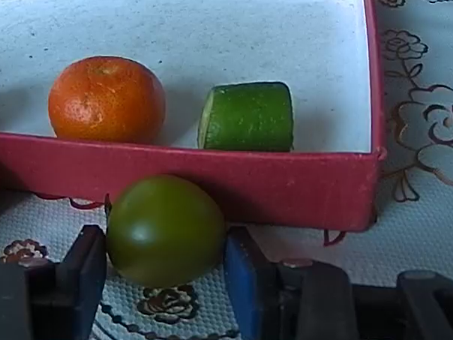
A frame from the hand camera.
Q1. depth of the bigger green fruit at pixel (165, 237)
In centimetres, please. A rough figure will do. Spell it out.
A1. thirteen centimetres

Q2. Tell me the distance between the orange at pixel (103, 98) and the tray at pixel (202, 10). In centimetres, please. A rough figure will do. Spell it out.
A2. thirteen centimetres

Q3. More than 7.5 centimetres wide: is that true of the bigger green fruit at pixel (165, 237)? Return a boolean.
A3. false

